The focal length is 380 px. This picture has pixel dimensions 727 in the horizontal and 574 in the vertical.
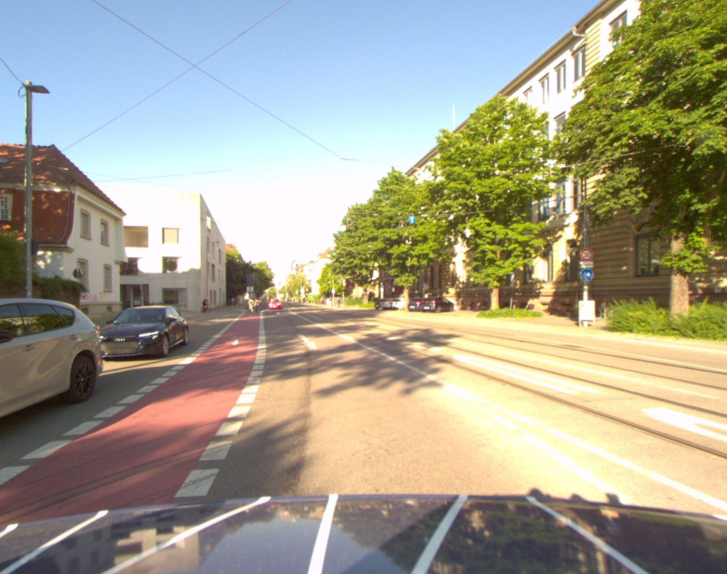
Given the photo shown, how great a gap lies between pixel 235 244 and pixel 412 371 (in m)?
75.4

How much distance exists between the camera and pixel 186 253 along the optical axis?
42.5 meters

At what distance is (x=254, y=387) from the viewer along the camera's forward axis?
7.23 m

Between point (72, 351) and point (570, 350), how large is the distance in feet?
41.0

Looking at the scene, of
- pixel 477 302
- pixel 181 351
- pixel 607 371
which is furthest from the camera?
pixel 477 302

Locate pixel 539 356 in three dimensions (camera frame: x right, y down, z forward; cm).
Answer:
(468, 189, 1072)

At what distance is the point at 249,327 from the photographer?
20.7 metres

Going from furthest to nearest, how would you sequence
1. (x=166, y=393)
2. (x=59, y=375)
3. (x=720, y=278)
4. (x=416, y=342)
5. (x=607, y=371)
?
1. (x=720, y=278)
2. (x=416, y=342)
3. (x=607, y=371)
4. (x=166, y=393)
5. (x=59, y=375)

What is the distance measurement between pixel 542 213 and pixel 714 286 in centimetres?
1358

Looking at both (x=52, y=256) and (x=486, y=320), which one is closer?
(x=52, y=256)

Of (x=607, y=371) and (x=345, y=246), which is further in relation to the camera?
(x=345, y=246)

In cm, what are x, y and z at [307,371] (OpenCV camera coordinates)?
(-134, 195, 868)

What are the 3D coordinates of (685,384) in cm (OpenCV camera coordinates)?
(602, 185, 767)

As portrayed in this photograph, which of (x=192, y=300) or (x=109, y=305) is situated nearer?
(x=109, y=305)

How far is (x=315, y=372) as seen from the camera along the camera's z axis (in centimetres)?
861

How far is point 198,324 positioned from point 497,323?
18.5 m

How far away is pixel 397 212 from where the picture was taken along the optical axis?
129ft

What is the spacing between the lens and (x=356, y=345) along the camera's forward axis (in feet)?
42.4

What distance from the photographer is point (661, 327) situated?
51.0ft

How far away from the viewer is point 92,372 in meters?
6.04

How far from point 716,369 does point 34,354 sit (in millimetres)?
12849

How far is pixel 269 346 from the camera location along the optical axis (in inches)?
511

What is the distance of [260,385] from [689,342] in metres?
14.8
